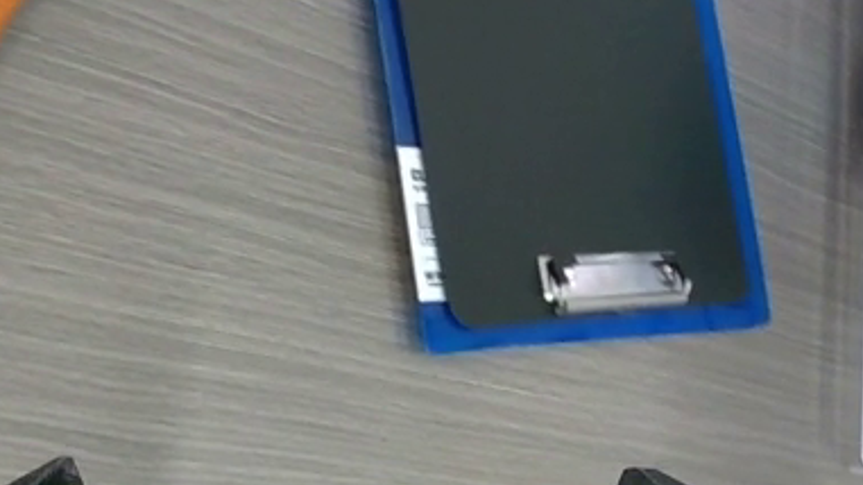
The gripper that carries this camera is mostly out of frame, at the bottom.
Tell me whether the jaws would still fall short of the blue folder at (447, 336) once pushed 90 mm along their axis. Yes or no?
yes
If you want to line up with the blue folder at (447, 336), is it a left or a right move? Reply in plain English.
Compared with the jaws, the blue folder at (447, 336) is off to the right.
